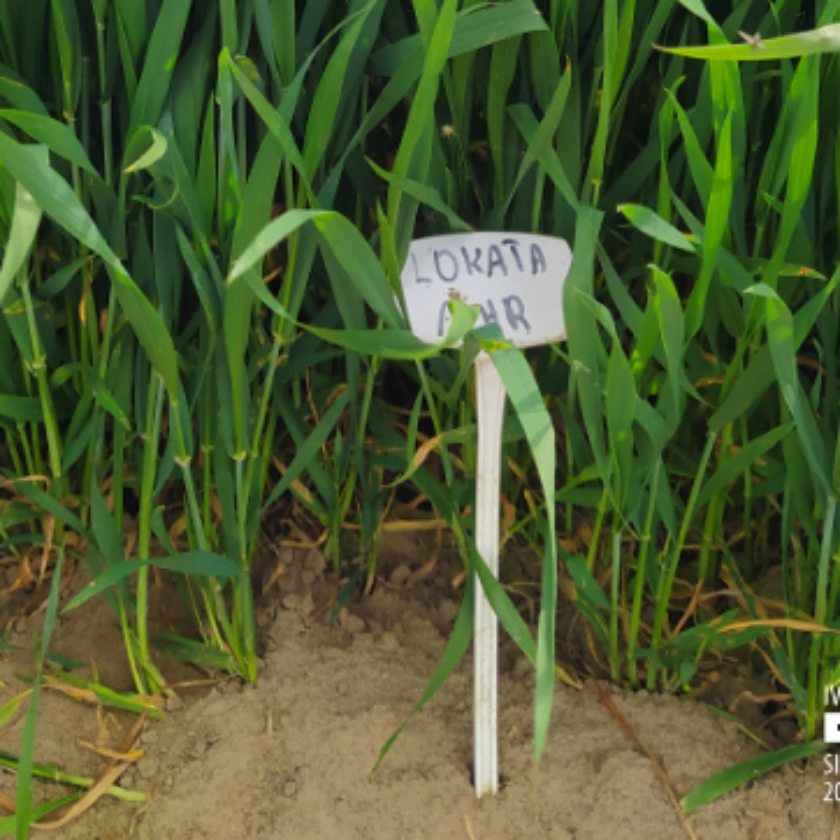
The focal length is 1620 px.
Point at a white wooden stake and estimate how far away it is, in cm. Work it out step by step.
Pixel: (523, 321)
Edges: (486, 794), (490, 233)
Span in pixels = √((490 - 486)² + (794 - 233)²) = 561 px
True span ≈ 28.0 cm
Distance from the camera = focal length · true span / span in pixels = 1620 · 28.0 / 561 = 80.9 cm
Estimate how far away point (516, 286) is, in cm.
81.0
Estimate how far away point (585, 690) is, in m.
0.91
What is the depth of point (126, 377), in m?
0.84
